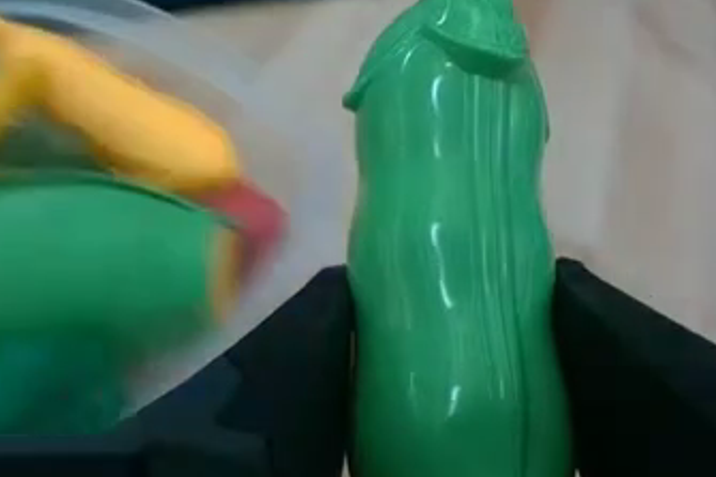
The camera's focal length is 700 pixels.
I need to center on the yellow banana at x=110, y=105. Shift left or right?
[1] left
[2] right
[1] left
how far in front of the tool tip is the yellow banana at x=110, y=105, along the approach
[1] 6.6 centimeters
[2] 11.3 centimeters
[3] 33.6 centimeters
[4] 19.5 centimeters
[2] 11.3 centimeters
